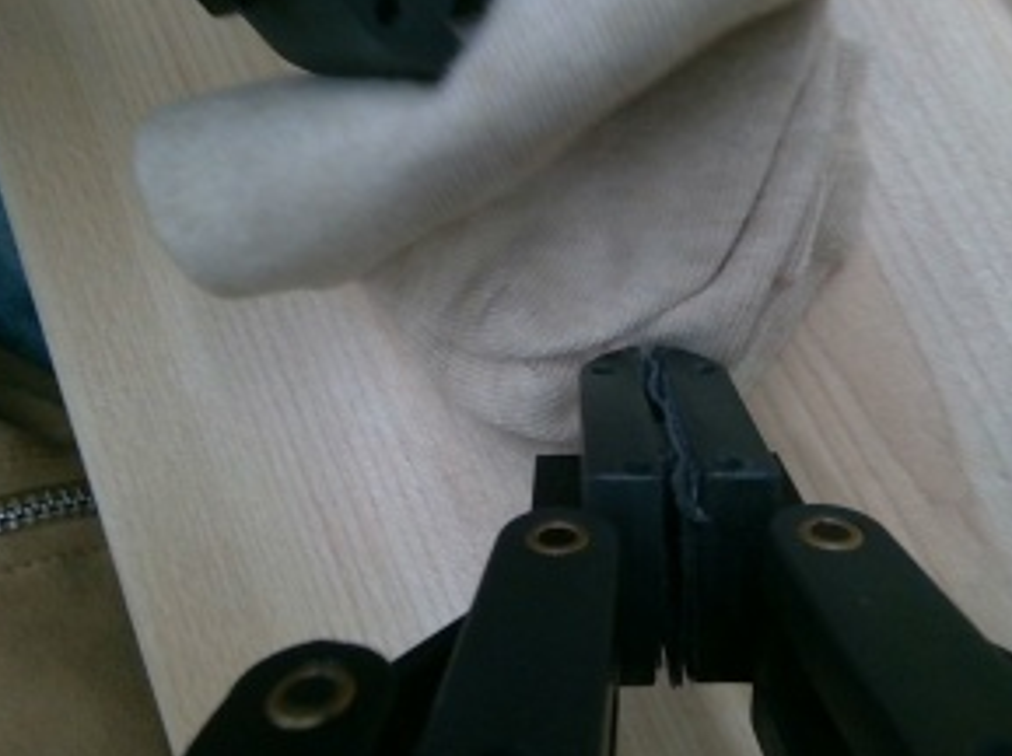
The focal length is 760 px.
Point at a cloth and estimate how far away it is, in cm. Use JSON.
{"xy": [583, 201], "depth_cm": 10.4}
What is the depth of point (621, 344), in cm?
9.7
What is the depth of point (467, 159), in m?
0.078
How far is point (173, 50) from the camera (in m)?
0.142
